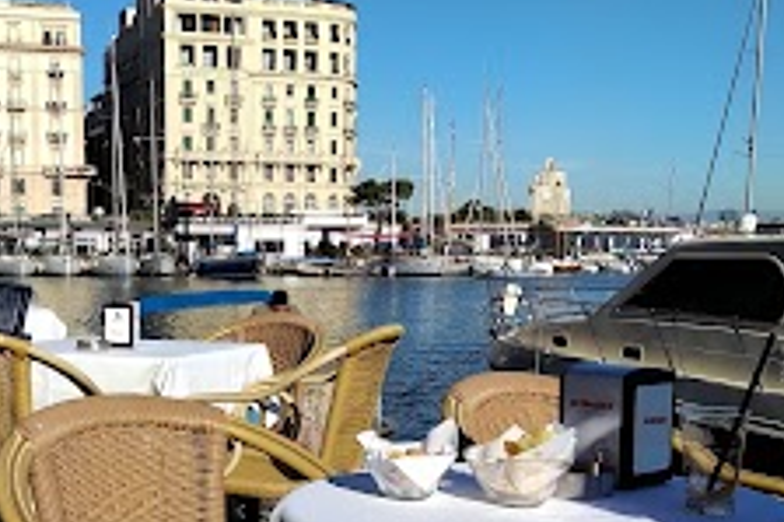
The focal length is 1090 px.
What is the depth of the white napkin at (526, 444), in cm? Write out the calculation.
Endpoints: (467, 450), (576, 448)
Real span ~ 18.1 cm
Apparent span = sqrt((576 - 467)**2 + (450 - 448)**2) = 109 px
Distance from the camera = focal length * real span / apparent span = 1090 * 18.1 / 109 = 181.0 cm
